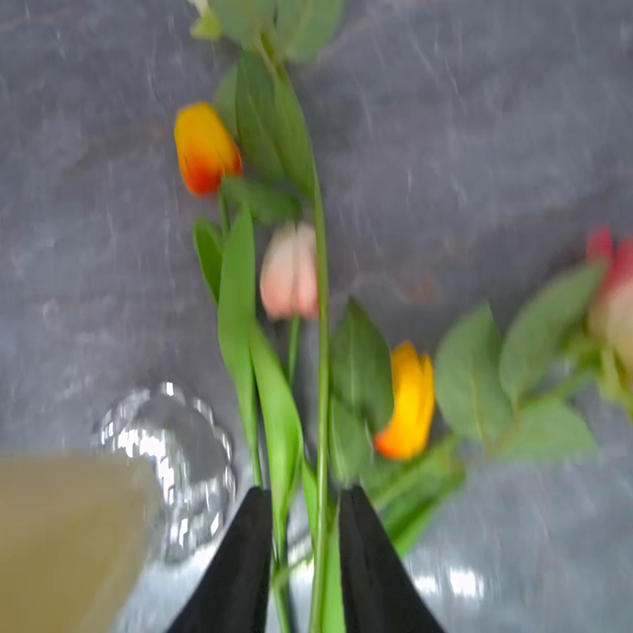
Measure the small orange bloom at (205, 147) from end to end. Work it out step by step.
Actual size ≈ 4.3 cm
Edges: (191, 105), (218, 187)
Size in pixels = sqrt((218 - 191)^2 + (187 - 105)^2) = 86 px
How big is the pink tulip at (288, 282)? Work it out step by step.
Actual size ≈ 4.2 cm
Edges: (286, 224), (290, 317)
Size in pixels = sqrt((290 - 286)^2 + (317 - 224)^2) = 93 px
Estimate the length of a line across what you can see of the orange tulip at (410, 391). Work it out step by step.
Actual size ≈ 4.4 cm
Edges: (397, 459), (418, 355)
Size in pixels = sqrt((418 - 397)^2 + (459 - 355)^2) = 106 px
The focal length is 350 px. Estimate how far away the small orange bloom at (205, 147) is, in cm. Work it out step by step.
Distance from the camera = focal length * actual size / size in pixels = 350 * 4.3 / 86 = 17.5 cm
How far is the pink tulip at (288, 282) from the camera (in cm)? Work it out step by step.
Distance from the camera = focal length * actual size / size in pixels = 350 * 4.2 / 93 = 15.8 cm
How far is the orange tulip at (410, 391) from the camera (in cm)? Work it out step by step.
Distance from the camera = focal length * actual size / size in pixels = 350 * 4.4 / 106 = 14.5 cm
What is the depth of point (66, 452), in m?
0.218
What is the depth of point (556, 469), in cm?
16.7
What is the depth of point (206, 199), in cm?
20.8
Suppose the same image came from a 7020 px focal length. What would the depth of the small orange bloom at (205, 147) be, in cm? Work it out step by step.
Distance from the camera = focal length * actual size / size in pixels = 7020 * 4.3 / 86 = 351.0 cm
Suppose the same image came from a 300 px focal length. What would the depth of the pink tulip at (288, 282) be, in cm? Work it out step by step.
Distance from the camera = focal length * actual size / size in pixels = 300 * 4.2 / 93 = 13.5 cm
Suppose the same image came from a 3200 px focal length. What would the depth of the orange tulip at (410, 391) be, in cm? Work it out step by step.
Distance from the camera = focal length * actual size / size in pixels = 3200 * 4.4 / 106 = 132.8 cm
